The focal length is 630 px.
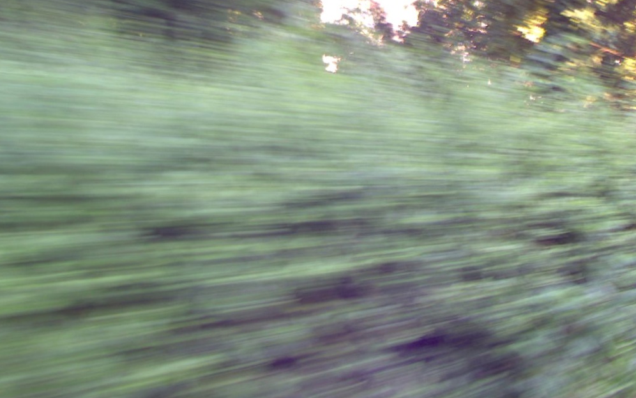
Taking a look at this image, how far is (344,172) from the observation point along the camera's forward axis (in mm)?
2423

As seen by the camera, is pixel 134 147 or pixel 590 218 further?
pixel 590 218

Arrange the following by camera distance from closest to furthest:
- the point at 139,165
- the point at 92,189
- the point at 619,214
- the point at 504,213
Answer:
1. the point at 92,189
2. the point at 139,165
3. the point at 504,213
4. the point at 619,214

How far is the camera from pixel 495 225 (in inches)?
130

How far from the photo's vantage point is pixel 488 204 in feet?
9.00

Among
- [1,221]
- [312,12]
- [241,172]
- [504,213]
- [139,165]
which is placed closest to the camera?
[1,221]

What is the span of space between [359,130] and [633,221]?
2339 millimetres

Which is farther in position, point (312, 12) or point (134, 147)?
point (312, 12)

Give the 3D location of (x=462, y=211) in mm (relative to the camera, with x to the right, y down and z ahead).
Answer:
(629, 49, 2733)

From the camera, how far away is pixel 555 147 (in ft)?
11.3

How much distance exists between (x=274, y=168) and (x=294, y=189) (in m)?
0.10

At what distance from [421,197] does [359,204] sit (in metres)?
0.44

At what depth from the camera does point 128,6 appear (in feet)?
14.1

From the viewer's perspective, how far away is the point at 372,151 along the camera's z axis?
274 centimetres

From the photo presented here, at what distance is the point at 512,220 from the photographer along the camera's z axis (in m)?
3.15

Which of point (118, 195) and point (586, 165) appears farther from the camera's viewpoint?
point (586, 165)

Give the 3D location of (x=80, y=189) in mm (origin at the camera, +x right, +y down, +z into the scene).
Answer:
(-648, -28, 1774)

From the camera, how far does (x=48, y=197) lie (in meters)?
1.74

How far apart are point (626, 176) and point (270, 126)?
2550mm

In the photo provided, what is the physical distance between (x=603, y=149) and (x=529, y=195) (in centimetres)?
126

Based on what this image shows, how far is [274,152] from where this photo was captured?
2487 millimetres

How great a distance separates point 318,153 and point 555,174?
1.68 meters

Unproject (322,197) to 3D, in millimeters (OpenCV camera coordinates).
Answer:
(20, -10, 2456)
